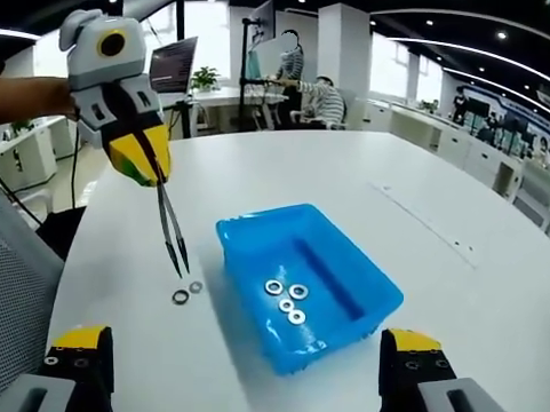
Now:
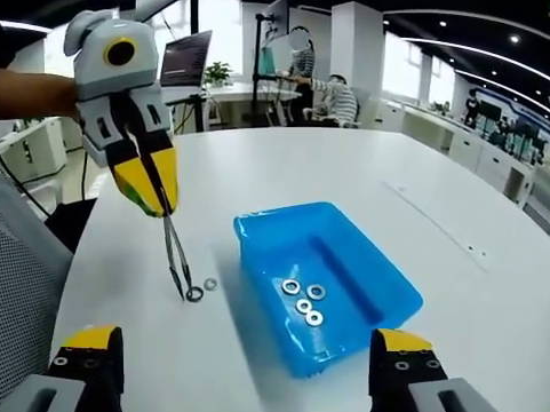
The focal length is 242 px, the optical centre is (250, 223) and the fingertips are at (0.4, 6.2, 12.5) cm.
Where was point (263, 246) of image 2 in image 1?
[246, 249]
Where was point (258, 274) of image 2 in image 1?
[242, 276]
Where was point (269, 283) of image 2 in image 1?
[252, 284]
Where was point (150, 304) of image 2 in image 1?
[138, 306]
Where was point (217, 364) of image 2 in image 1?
[203, 363]
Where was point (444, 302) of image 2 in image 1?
[431, 297]
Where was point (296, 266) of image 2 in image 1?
[279, 267]
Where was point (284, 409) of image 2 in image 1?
[268, 404]
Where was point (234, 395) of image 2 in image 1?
[221, 392]
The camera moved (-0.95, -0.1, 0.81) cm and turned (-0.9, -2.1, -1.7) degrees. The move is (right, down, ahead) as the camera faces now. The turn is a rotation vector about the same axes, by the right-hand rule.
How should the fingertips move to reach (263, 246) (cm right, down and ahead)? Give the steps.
Same point in image 1: (246, 249)
Lens distortion: small
With the camera's turn undone = (246, 249) rotated by (0.9, 2.1, 1.7) degrees = (254, 245)
Shift in x = 254 - 263 = -9 px, too small to triangulate
Estimated depth ≈ 27.7 cm
Right of the camera = (x - centre x) * depth / focal length = (263 - 250) * 27.7 / 242 = 1.5 cm
Down from the camera = (y - centre y) * depth / focal length = (246 - 223) * 27.7 / 242 = 2.6 cm
Offset = (right, down, depth) - fingertips = (1.5, 2.6, 27.7) - (0.4, 6.2, 12.5) = (1.1, -3.6, 15.2) cm
Would closing now pinch that exact spot? no
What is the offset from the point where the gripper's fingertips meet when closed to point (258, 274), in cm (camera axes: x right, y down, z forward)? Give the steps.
Same point in image 1: (242, 276)
Lens distortion: small
With the camera's turn undone = (242, 276) rotated by (0.9, 2.1, 1.7) degrees = (249, 272)
Shift in x = 249 - 258 = -9 px, too small to triangulate
Estimated depth ≈ 20.2 cm
Right of the camera = (x - centre x) * depth / focal length = (258 - 250) * 20.2 / 242 = 0.7 cm
Down from the camera = (y - centre y) * depth / focal length = (274 - 223) * 20.2 / 242 = 4.3 cm
Offset = (right, down, depth) - fingertips = (0.7, 4.3, 20.2) - (0.4, 6.2, 12.5) = (0.3, -1.9, 7.7) cm
Would closing now pinch that exact spot? no
